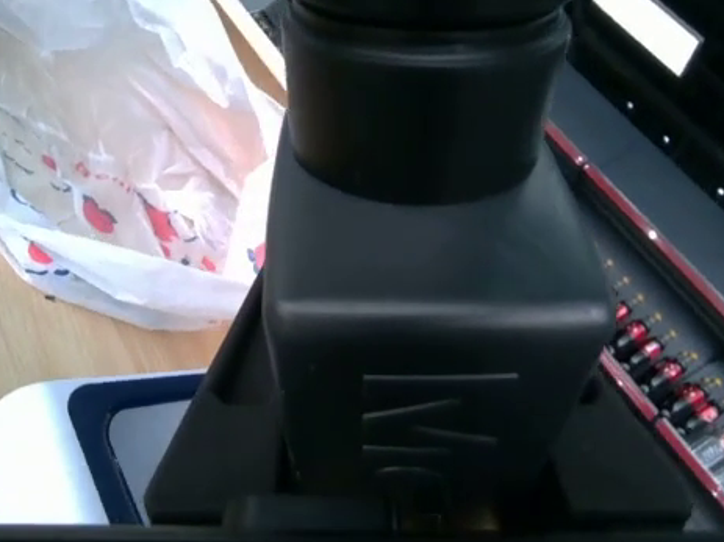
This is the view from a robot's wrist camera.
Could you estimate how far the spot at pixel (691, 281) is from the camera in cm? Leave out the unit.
200.4
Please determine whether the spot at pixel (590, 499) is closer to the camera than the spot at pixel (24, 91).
Yes.
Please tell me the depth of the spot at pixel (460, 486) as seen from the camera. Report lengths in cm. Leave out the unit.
7.2
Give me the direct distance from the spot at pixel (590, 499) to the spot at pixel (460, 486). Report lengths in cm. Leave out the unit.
1.7
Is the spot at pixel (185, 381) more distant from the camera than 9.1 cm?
Yes.
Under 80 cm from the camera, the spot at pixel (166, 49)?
Yes.
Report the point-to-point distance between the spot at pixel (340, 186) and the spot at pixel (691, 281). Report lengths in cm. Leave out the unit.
232.7
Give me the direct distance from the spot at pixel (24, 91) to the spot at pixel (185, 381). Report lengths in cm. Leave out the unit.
31.8
